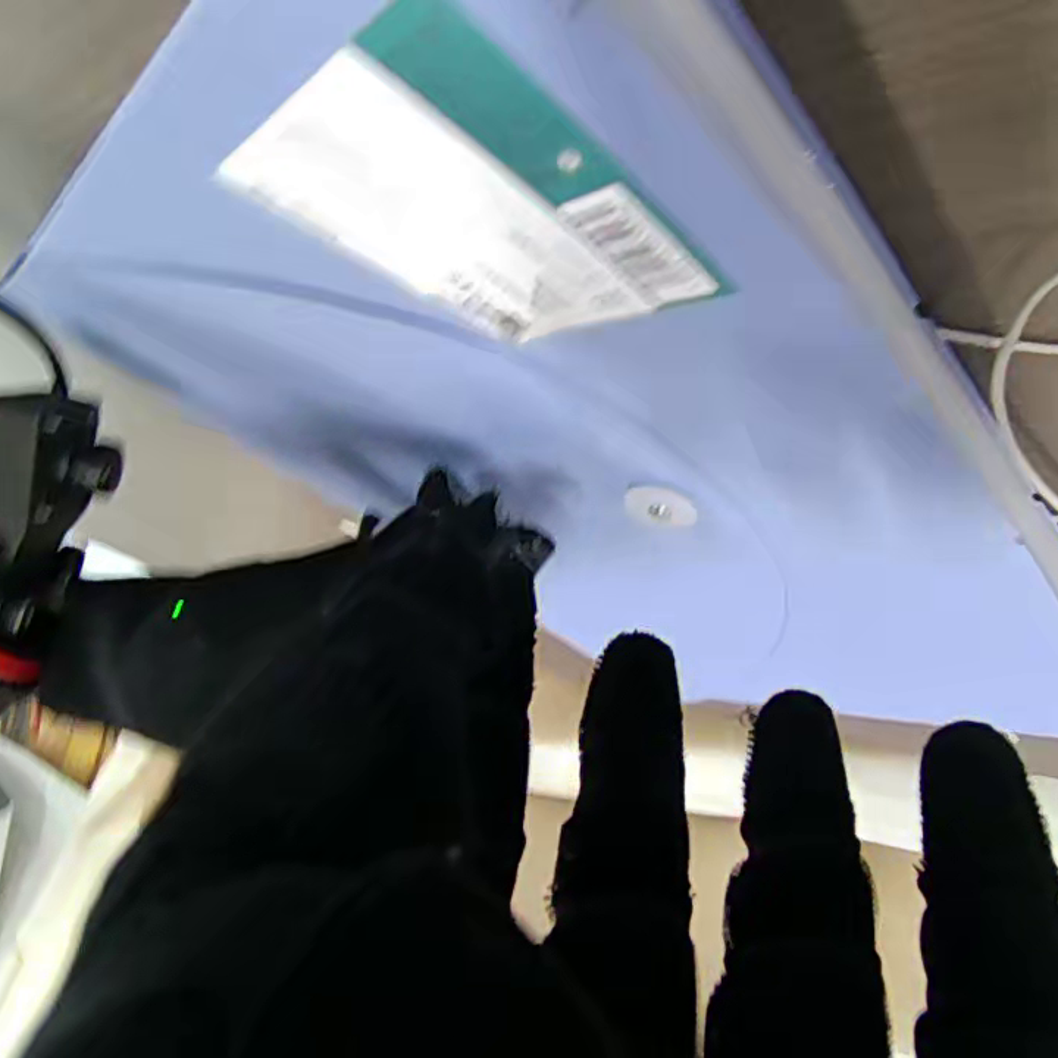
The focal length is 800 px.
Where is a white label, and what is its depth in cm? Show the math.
Pixel: (360, 163)
Edges: (280, 108), (597, 323)
Size in the image = √((597 − 280)² + (323 − 108)²) = 383 px
Physical size ≈ 7.0 cm
Depth = focal length × physical size / size in the image = 800 × 7.0 / 383 = 14.6 cm
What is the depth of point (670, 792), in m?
0.12
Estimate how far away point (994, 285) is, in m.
0.16
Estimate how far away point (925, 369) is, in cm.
16.5
